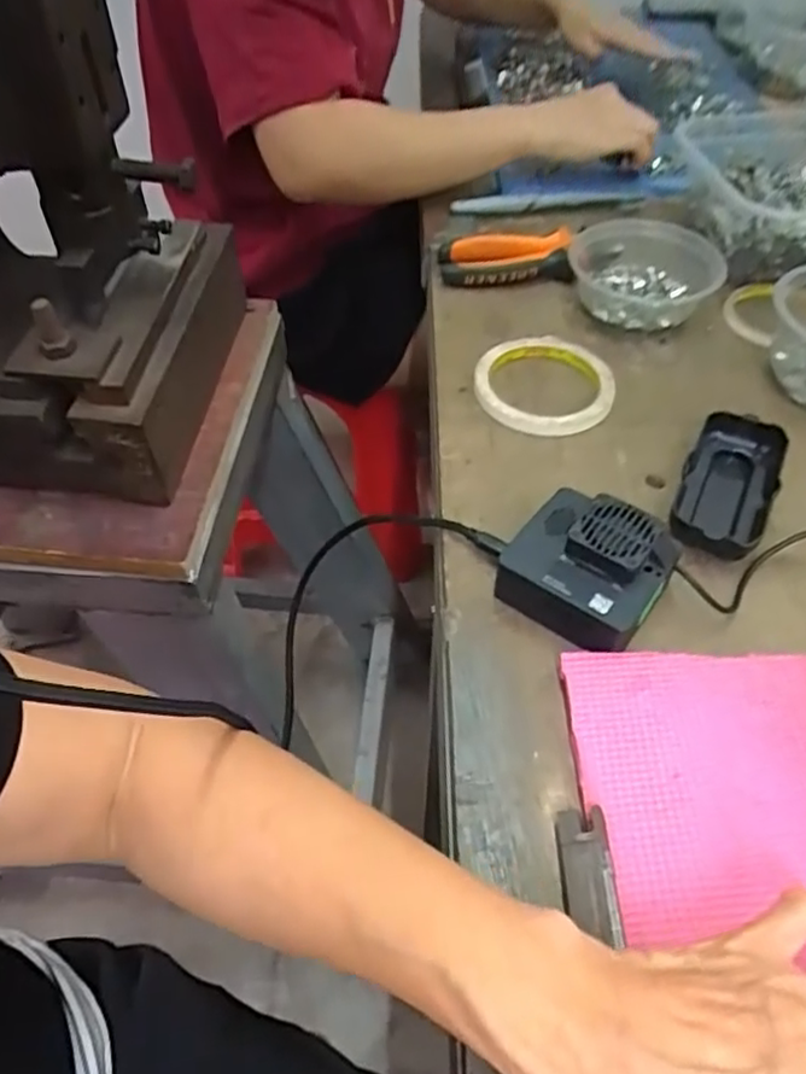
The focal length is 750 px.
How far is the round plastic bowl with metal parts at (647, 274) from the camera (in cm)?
59.5
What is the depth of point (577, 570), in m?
0.384
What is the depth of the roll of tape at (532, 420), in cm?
53.0
